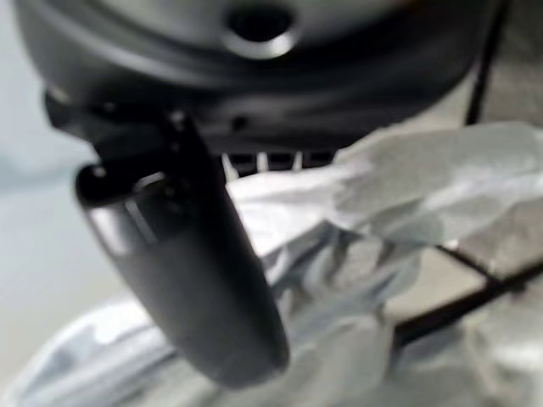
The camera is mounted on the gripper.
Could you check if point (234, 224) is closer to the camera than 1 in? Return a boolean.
False

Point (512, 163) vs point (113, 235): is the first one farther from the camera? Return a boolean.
True

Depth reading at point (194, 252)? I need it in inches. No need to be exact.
I'd say 3 in.

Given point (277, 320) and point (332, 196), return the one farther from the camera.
Looks like point (332, 196).

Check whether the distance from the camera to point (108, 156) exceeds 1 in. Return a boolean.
True

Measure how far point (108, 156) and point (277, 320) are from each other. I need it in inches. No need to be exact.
Roughly 3 in.

